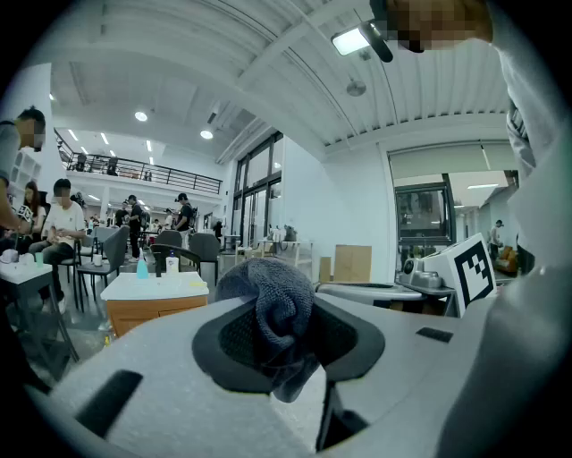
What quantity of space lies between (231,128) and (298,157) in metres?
3.713

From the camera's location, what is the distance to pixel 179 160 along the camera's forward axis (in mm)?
4625

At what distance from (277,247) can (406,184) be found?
7.877ft

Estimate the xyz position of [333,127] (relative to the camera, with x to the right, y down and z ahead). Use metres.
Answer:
(0.811, -1.671, 1.891)

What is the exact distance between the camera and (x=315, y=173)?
2.683 metres

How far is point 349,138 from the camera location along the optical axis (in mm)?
2068

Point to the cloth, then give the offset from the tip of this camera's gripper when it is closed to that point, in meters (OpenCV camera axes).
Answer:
(273,300), offset (-0.016, -0.005, -0.026)

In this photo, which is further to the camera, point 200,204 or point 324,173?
point 200,204

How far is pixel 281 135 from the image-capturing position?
13.461ft

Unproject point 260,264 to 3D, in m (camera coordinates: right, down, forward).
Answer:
(-0.019, 0.028, 0.099)

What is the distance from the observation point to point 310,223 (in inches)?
106.69

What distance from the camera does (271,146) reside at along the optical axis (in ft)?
14.079

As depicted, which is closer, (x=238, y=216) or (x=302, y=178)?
(x=302, y=178)

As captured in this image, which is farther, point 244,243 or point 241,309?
point 244,243

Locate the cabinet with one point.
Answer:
(144,312)

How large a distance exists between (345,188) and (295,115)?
4.735 ft

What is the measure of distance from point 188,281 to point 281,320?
3.246 ft

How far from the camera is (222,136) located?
15.930 ft

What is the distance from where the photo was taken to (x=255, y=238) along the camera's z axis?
4.489 metres
